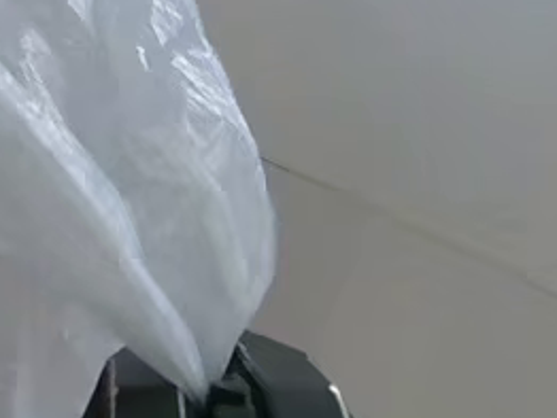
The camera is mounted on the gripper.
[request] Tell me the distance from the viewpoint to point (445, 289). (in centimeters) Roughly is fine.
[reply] 20 centimeters
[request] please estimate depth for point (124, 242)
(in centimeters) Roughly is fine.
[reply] 8 centimeters
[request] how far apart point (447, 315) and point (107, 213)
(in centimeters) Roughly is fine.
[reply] 12 centimeters
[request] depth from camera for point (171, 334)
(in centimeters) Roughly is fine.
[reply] 8 centimeters
